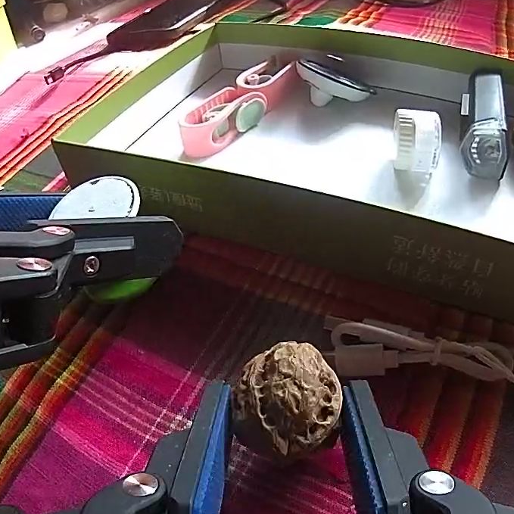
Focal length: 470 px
Test: the walnut located at (286, 394) width greater than 4 centimeters? Answer yes or no.
Answer:
No
